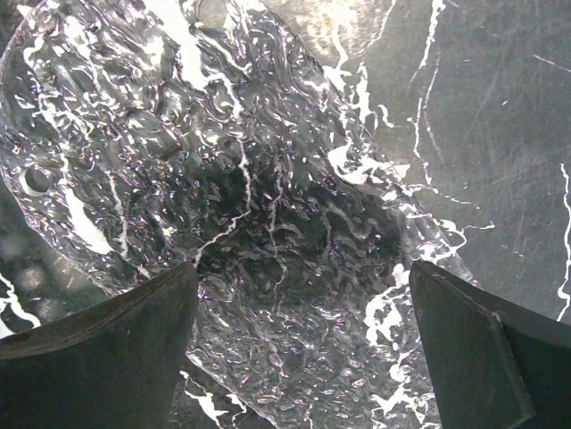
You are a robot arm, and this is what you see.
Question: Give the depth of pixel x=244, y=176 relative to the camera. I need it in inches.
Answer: 5.7 in

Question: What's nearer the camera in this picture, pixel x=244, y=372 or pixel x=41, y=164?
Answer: pixel x=41, y=164

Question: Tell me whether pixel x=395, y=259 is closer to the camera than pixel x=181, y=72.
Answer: no

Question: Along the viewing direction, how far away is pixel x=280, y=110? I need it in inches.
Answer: 5.4 in

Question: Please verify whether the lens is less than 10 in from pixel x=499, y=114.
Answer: yes

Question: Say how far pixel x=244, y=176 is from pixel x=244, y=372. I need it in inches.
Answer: 3.6 in

